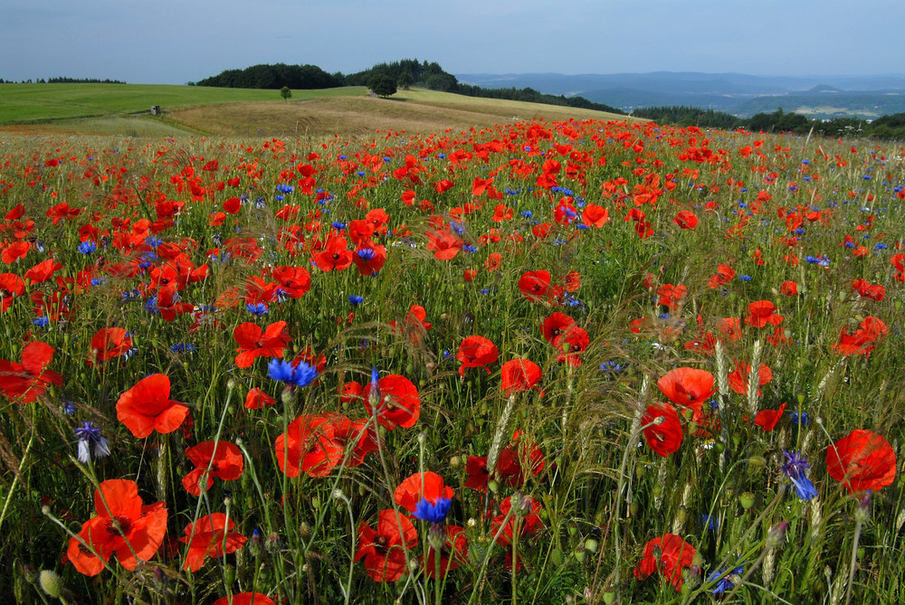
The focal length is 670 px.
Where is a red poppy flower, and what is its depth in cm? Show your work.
Pixel: (119, 529)
Endpoints: (75, 568), (162, 502)
Size in pixels = √((162 − 75)² + (568 − 502)²) = 109 px
Physical size ≈ 8.0 cm
Distance from the camera = focal length × physical size / size in pixels = 670 × 8.0 / 109 = 49.2 cm
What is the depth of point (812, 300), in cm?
56.7
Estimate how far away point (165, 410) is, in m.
0.497
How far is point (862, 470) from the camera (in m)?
0.496
